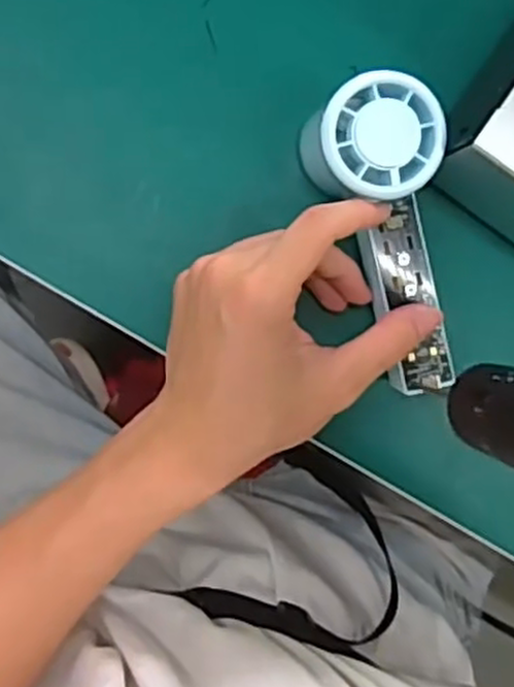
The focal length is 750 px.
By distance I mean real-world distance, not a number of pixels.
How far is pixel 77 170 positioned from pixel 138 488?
16.3cm

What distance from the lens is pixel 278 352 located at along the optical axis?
0.330m

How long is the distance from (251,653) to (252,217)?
21.6 cm

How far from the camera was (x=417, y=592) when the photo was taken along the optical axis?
571 millimetres

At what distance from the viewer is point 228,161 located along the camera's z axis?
15.31 inches

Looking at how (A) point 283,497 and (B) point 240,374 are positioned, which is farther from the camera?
(A) point 283,497

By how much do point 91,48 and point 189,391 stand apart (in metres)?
0.189

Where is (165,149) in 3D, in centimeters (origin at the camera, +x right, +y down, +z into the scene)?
(-4.9, -10.4, 38.6)

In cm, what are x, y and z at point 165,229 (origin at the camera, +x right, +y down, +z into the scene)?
(-4.8, -6.0, 38.6)

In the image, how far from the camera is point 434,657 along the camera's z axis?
20.75 inches

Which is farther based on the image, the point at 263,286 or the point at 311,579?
the point at 311,579

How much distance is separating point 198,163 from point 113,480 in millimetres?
165

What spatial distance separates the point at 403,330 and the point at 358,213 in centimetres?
5.9

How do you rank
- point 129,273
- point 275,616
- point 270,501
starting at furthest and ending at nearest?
point 270,501 → point 275,616 → point 129,273

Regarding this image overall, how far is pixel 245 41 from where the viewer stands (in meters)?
0.386

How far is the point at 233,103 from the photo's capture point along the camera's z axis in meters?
0.387

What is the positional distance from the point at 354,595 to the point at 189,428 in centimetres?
23.0

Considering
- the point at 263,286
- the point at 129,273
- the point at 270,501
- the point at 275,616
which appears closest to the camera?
the point at 263,286

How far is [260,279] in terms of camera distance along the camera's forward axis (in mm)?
318

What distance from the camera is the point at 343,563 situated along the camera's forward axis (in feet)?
1.768

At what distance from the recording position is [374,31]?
39.8 cm

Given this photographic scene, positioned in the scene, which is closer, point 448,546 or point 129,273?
point 129,273

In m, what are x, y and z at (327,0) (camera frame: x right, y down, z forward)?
(0.039, -0.188, 0.392)
